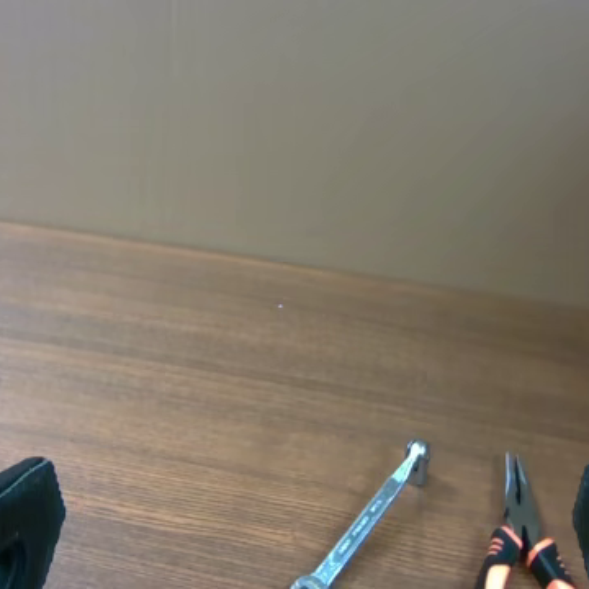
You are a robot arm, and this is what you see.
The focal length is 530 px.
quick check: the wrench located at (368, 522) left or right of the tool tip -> right
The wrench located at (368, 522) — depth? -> about 30.3 centimetres
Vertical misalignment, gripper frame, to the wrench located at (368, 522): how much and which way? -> 17.5 centimetres down
